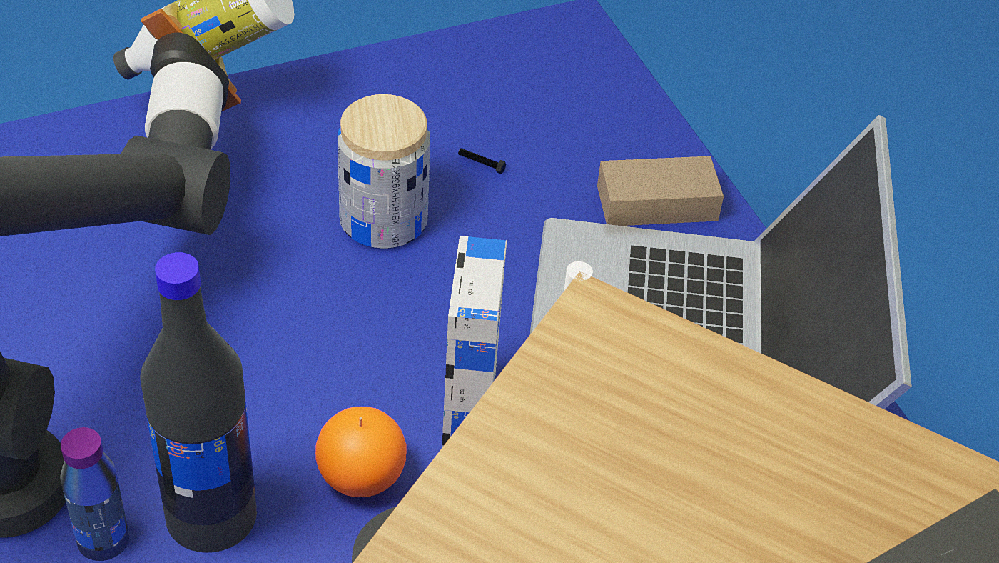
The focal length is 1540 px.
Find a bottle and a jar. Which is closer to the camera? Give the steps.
Bottle: pixel (197, 418), depth ≈ 114.2 cm
Jar: pixel (383, 171), depth ≈ 143.8 cm
Depths: 114.2 < 143.8
Closer: bottle
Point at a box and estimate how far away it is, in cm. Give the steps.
Position in the image: (472, 327)
Edge pixels: (447, 341), (497, 345)
Apparent size = √((497 − 447)² + (345 − 341)²) = 50 px
True size ≈ 4.0 cm
Depth = focal length × true size / apparent size = 1540 × 4.0 / 50 = 123.2 cm
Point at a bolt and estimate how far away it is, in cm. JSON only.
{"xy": [484, 160], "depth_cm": 160.4}
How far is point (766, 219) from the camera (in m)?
2.668
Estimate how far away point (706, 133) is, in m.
2.815
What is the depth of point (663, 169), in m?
1.569
